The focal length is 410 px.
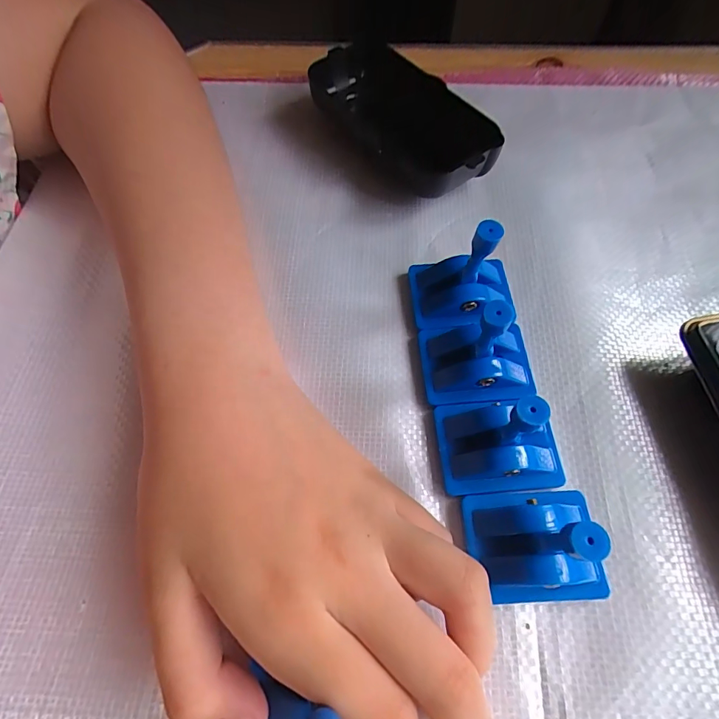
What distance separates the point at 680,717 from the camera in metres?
0.124

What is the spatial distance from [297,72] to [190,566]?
0.937ft

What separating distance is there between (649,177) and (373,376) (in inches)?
7.68

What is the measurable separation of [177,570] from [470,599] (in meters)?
0.080

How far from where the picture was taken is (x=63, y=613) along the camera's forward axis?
0.138 meters

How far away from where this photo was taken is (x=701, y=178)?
8.82 inches

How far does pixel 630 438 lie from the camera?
160mm

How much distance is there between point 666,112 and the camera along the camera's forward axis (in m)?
0.253

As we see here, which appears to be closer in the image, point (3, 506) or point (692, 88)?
point (3, 506)

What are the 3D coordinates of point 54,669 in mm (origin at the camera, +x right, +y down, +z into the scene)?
(-97, 99, 132)

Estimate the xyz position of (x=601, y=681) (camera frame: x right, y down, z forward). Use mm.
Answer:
(75, 100, 129)

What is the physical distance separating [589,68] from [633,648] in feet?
1.063

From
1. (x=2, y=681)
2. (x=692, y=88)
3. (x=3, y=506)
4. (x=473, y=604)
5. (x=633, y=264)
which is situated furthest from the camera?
(x=692, y=88)

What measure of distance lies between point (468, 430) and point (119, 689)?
14.1cm

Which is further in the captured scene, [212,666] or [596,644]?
[596,644]

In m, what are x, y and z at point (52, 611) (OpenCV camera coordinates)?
(-0.103, 0.085, 0.139)

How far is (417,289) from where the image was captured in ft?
0.623

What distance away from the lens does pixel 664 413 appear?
0.167 m

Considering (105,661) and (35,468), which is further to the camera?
(35,468)

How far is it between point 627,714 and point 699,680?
2.6 centimetres

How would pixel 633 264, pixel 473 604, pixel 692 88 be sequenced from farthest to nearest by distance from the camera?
pixel 692 88 → pixel 633 264 → pixel 473 604

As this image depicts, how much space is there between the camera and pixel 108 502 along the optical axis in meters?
0.154

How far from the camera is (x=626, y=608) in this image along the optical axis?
0.136m
